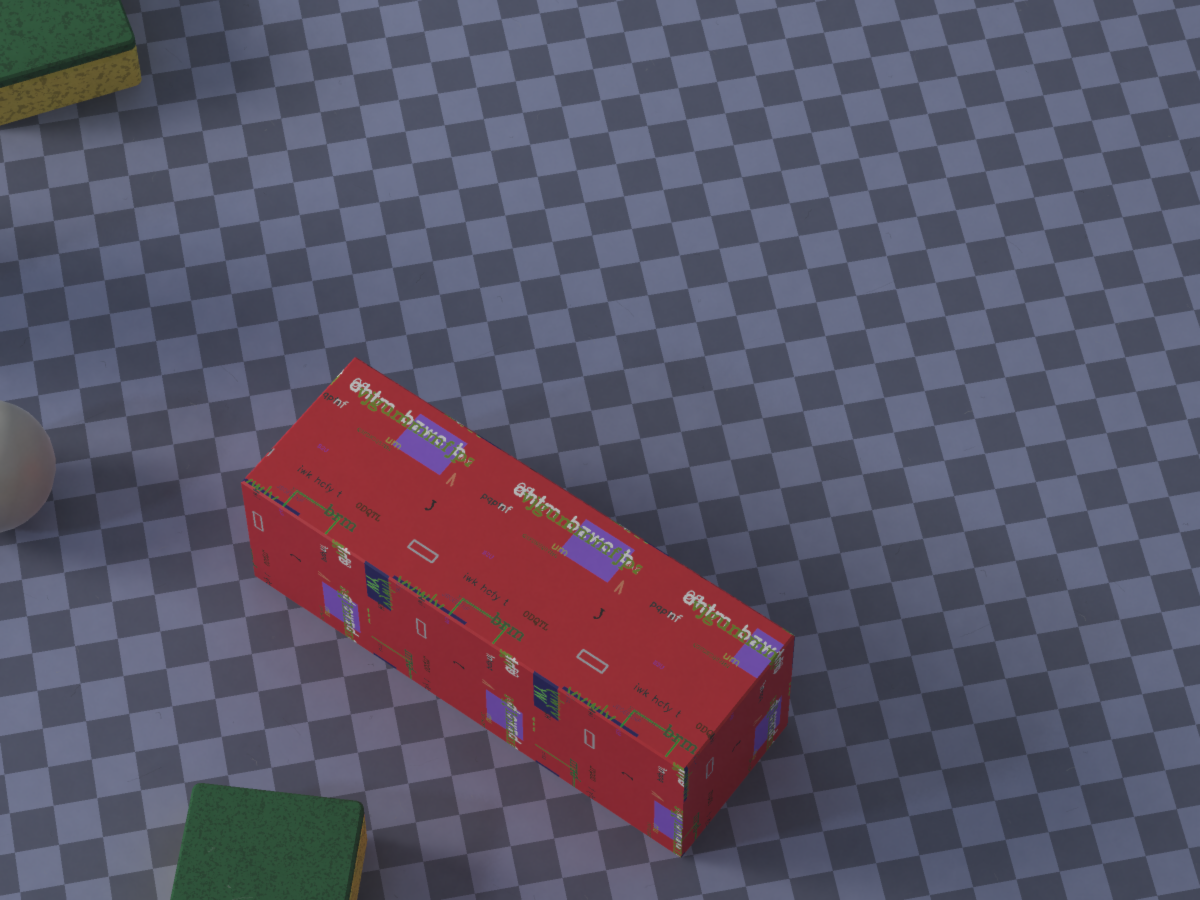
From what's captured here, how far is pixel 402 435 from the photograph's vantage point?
1.421 m

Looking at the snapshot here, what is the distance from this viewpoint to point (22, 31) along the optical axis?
5.117 feet

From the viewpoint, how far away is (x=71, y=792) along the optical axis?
56.05 inches

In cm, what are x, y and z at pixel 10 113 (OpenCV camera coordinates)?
(-22.9, -13.0, 156.7)

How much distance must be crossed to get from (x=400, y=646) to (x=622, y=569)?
91 millimetres

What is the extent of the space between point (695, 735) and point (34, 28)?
16.24 inches

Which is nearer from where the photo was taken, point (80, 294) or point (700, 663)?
point (700, 663)

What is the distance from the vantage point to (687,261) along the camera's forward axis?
1.540 meters

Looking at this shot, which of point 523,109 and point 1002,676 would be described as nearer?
point 1002,676

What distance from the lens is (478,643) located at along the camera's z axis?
4.538 ft

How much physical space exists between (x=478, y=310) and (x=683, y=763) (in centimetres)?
24.7

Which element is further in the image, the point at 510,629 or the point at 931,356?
the point at 931,356

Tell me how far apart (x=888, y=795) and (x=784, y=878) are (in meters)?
0.049

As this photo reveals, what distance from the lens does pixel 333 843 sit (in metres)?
1.382

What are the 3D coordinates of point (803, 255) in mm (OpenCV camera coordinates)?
(78, -74, 1542)

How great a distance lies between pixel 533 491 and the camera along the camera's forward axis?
1.409m

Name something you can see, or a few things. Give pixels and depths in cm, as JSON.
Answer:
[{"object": "box", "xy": [519, 605], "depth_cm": 138.5}]

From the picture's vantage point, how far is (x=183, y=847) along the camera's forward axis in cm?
138.2
